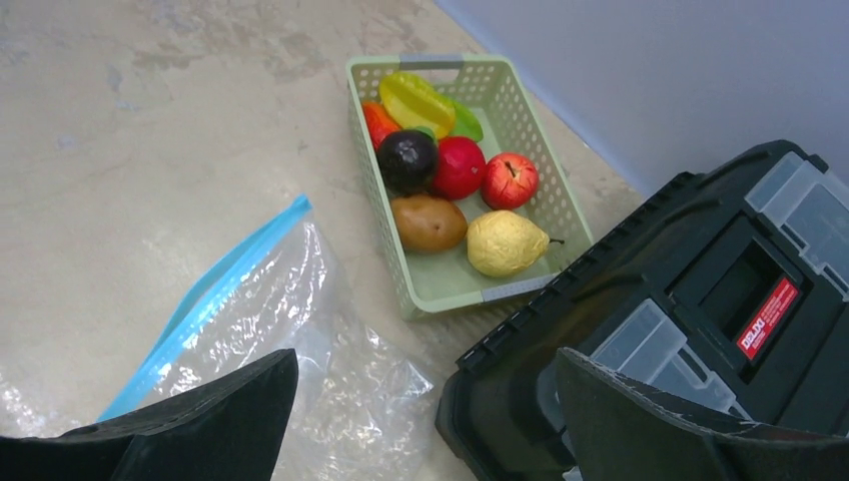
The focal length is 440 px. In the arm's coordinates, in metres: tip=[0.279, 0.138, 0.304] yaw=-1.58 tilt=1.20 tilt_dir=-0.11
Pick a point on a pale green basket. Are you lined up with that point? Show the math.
Pale green basket: pixel (441, 285)
Where the gripper would land, going straight down: (348, 419)
Gap right in the picture ~ 0.089 m
Gap up in the picture ~ 0.138 m
Picture right, in the arm's axes = (cos(yaw), sin(yaw)) = (cos(-1.58), sin(-1.58)) = (-0.009, -1.000)
Picture up, in the arm's axes = (-sin(yaw), cos(yaw)) = (1.000, -0.009)
Move = gap right * picture right + gap up * picture up = 0.089 * (-0.009, -1.000) + 0.138 * (1.000, -0.009) = (0.137, -0.090) m
New position = tip + move = (0.279, 0.138) + (0.137, -0.090) = (0.416, 0.048) m
Length of the move = sqrt(0.137**2 + (-0.090)**2) = 0.164 m
Lined up (within 0.02 m)? 0.164 >= 0.02, so no
